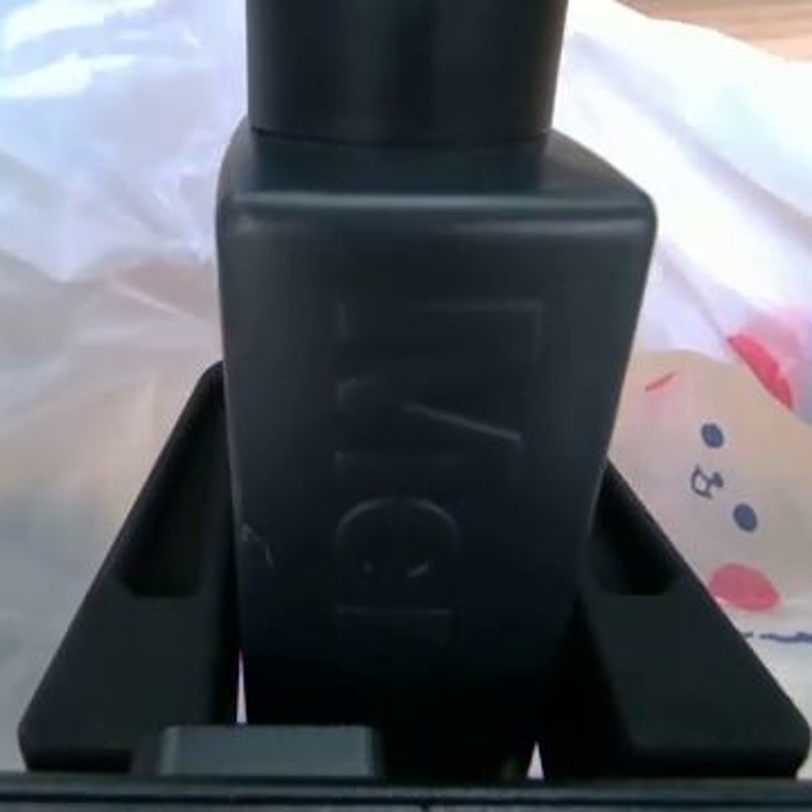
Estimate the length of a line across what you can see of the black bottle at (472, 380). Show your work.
Physical size ≈ 3.3 cm
Edges: (226, 380), (621, 380)
Size in pixels = 621 - 226 = 395 px
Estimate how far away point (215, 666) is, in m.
0.07
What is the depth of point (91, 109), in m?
0.10
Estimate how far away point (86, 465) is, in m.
0.17
